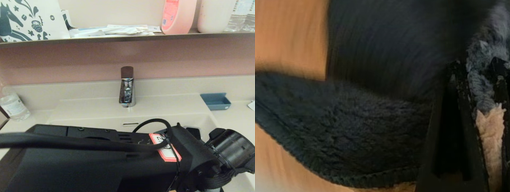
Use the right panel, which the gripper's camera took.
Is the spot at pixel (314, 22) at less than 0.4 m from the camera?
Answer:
Yes
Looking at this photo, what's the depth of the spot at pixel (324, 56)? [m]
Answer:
0.185 m
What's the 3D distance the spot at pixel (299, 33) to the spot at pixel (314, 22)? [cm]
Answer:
0.9 cm
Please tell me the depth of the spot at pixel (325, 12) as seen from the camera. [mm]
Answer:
178 mm
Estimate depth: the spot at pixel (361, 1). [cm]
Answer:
16.9 cm
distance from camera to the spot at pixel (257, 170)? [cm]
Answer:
21.7 cm
